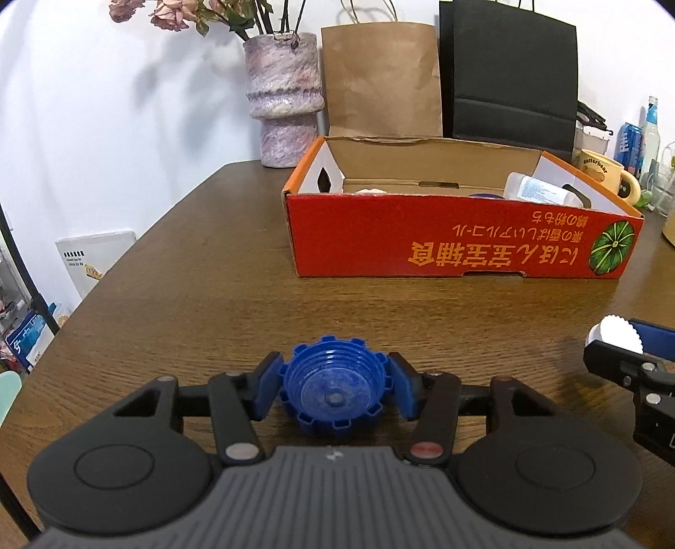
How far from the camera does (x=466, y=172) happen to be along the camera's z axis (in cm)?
40.2

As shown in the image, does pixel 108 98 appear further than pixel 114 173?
No

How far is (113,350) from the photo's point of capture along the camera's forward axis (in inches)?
7.51

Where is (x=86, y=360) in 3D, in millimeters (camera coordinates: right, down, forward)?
(-194, 61, 182)

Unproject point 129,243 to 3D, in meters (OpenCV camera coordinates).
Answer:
(-0.598, -0.110, 0.768)

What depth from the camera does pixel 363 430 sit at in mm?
140

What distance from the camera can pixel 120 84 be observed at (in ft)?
1.670

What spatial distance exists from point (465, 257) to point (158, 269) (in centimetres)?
28.2

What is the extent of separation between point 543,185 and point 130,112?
82.6cm

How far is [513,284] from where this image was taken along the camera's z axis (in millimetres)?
231

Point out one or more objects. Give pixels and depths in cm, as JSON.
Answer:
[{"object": "blue notched cap", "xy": [333, 384], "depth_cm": 14.2}, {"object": "pale plastic bottle", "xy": [538, 192], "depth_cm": 27.6}, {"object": "dark wooden tabletop", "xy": [177, 270], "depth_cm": 27.6}, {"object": "red cardboard box", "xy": [456, 249], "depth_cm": 22.4}]

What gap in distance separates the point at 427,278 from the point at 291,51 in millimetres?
417

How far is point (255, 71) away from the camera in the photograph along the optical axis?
0.417 m

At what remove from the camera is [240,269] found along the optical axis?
269 millimetres

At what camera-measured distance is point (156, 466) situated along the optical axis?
0.156ft

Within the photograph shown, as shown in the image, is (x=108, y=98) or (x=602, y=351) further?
(x=108, y=98)

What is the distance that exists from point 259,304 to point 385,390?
129 mm

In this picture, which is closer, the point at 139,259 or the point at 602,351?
the point at 602,351
